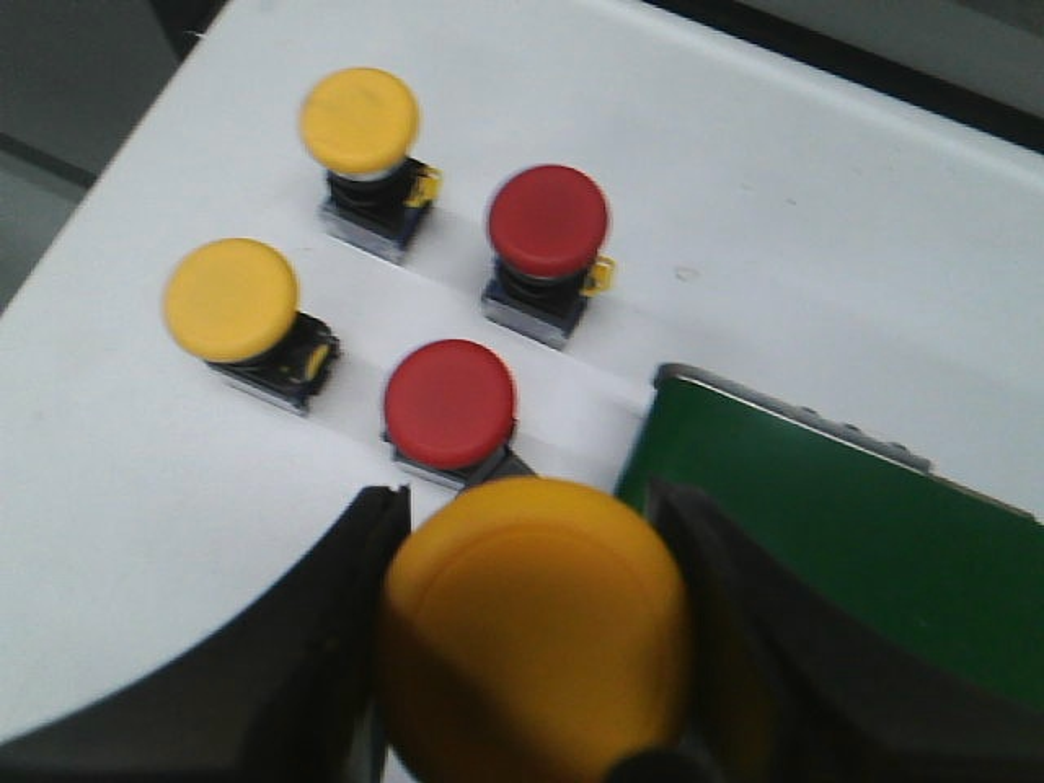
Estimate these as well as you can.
What would you say the width of the yellow button located at 230,302 is?
[A] 1.5 inches [B] 0.5 inches [C] 0.8 inches
Answer: A
